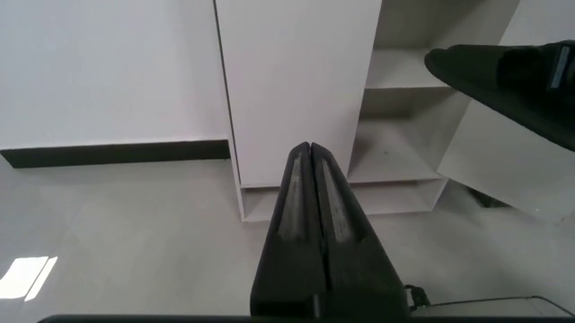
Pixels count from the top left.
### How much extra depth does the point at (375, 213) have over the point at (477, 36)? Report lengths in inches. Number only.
7.5

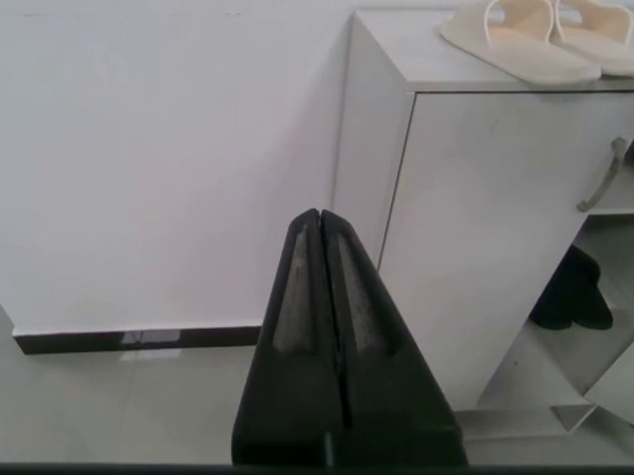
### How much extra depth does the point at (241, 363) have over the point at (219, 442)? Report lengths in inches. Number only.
4.4

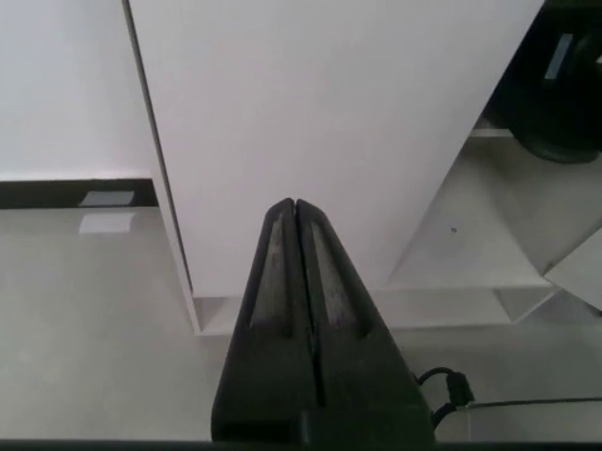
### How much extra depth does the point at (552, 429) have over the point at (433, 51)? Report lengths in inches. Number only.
9.6

